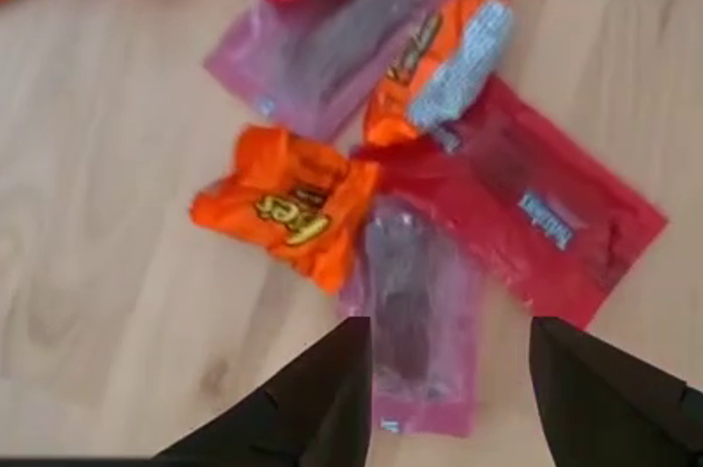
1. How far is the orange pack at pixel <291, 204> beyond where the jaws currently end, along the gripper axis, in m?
Approx. 0.106 m.
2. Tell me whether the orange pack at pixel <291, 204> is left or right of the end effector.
Pretty sure it's left.
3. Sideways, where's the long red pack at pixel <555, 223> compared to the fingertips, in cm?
Roughly 5.2 cm right.
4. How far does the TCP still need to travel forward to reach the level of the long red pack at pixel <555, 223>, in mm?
Close to 118 mm.
